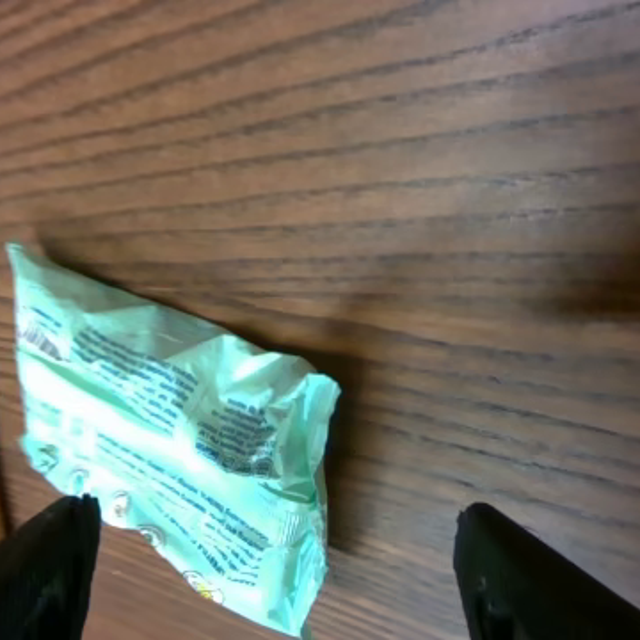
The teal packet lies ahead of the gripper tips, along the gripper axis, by 51 millimeters.
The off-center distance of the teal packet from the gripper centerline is 25 millimeters left.
